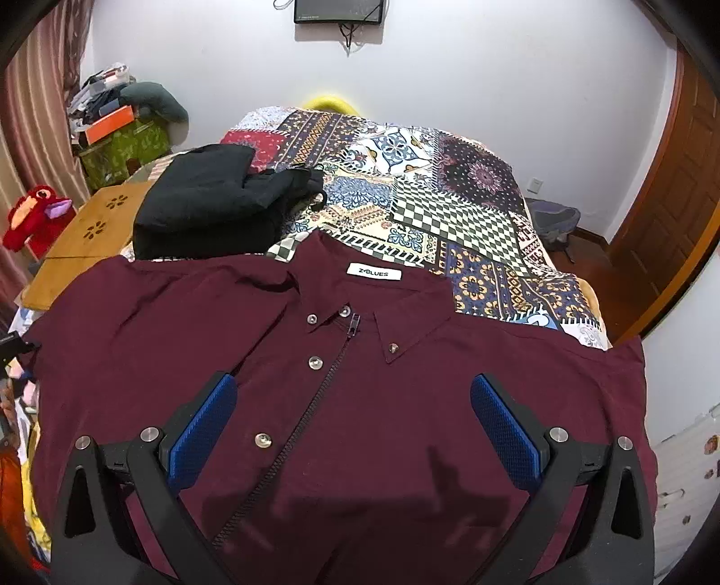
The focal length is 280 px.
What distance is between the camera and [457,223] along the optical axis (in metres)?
0.455

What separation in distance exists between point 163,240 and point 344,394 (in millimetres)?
304

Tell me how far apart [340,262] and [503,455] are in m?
0.287

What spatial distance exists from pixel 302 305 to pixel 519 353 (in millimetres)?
230

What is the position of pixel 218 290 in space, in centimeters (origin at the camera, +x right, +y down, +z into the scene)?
(-14.5, -0.8, 27.9)

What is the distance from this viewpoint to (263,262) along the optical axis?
306mm

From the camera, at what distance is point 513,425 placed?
72mm

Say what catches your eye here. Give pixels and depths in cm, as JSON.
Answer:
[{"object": "black garment", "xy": [203, 203], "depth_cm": 29.0}]

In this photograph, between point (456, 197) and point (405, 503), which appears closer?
point (405, 503)

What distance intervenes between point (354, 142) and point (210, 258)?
0.437 m

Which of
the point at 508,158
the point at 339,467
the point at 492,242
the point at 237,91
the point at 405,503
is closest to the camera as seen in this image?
the point at 405,503

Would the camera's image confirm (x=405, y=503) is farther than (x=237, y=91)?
No

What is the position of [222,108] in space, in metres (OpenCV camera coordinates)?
(-0.717, -1.050, 1.149)

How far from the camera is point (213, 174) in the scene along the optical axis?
14.06 inches

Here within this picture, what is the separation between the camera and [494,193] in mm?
571

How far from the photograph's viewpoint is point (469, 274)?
0.377 meters

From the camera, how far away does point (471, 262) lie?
1.276 feet

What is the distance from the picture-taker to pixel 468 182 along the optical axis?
568mm
